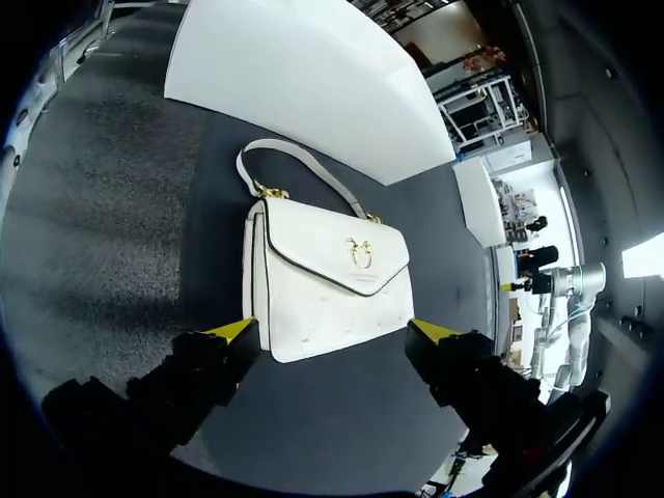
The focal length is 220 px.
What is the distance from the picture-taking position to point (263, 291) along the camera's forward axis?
14.5 cm

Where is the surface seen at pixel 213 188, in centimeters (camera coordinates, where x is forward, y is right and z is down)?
(19.0, -11.8, -5.9)

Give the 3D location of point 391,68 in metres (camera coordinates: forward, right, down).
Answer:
(0.203, 0.076, -0.227)

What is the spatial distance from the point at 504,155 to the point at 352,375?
16.623 ft

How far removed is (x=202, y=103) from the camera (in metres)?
0.173

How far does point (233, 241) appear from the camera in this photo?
0.650ft

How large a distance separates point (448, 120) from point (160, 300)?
153.54 inches

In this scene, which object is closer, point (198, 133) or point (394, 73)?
point (198, 133)

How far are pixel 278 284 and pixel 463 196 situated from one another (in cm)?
91.7

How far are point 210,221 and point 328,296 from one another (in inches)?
5.13

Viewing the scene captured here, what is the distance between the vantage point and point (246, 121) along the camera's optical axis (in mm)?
221

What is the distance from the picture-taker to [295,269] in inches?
6.62

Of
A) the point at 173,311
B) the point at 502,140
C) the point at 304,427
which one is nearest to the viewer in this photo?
the point at 173,311

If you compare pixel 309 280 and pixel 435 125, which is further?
pixel 435 125

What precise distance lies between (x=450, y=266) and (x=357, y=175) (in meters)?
0.409

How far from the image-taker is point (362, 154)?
0.289 metres

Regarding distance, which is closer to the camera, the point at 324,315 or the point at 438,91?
the point at 324,315

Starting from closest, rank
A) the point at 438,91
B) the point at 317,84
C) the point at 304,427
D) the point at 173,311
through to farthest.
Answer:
the point at 173,311 < the point at 317,84 < the point at 304,427 < the point at 438,91

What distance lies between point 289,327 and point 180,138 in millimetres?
215

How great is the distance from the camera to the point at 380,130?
240mm

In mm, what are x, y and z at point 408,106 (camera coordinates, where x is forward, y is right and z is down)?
(203, 88, -162)

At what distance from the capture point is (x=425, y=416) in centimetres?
37.4

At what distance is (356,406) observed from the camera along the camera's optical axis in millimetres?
255
